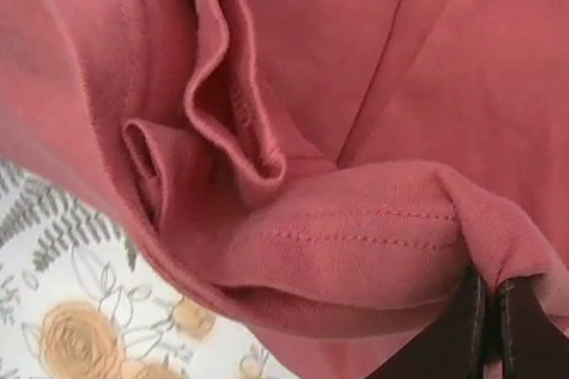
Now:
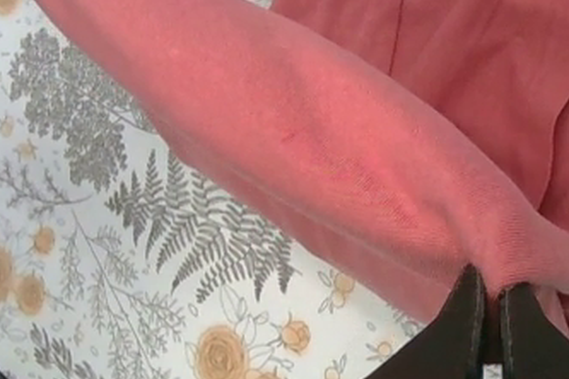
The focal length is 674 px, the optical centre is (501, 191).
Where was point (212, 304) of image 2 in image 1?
[61, 273]
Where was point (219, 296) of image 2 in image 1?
[71, 261]
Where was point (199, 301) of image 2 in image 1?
[38, 268]
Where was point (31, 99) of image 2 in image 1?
out of view
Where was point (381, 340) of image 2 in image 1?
hidden
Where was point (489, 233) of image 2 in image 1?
moved
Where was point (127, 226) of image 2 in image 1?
out of view
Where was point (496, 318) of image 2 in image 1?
on the gripper
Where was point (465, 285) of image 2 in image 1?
on the gripper
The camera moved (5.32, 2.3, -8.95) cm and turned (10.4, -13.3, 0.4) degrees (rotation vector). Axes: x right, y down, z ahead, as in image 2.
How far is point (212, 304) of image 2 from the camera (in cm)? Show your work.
In image 1: (61, 273)
Lens distortion: too large to triangulate
Depth by eye ≈ 39.6 cm
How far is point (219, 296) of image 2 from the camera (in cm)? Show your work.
In image 1: (71, 261)
Lens distortion: too large to triangulate
Depth by eye ≈ 39.5 cm
